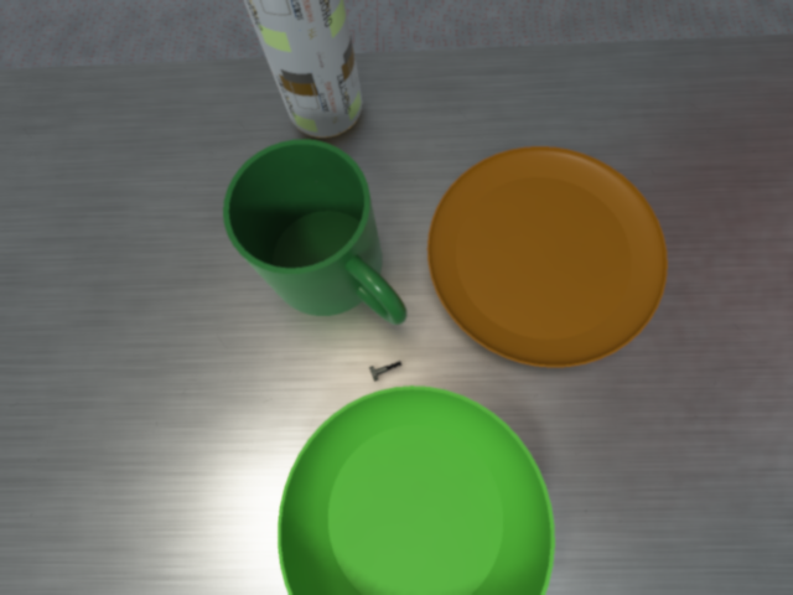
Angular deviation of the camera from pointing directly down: 17 deg
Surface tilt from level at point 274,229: 90 deg
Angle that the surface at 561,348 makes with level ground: 16 deg
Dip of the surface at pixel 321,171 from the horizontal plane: 90 deg
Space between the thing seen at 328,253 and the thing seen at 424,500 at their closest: 3.4 cm
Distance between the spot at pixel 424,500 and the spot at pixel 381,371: 7.6 cm
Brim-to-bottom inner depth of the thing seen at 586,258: 0.8 cm
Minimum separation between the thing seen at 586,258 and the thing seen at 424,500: 4.0 cm
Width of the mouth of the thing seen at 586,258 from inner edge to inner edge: 14.5 cm
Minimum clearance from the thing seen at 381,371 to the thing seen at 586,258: 4.0 cm
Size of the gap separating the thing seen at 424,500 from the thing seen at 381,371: 2.0 cm
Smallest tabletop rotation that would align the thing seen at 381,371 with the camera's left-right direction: 21 deg
